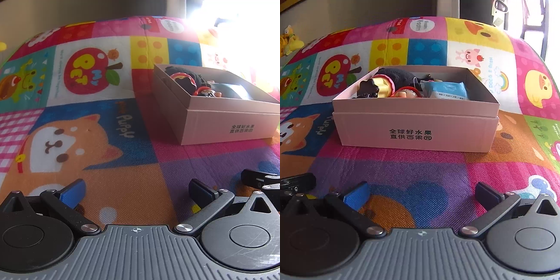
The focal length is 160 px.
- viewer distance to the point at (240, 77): 297 mm
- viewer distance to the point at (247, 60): 415 mm
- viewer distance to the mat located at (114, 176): 166 mm
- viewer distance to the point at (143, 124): 249 mm
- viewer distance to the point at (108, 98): 338 mm
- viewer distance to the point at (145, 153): 196 mm
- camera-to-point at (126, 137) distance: 221 mm
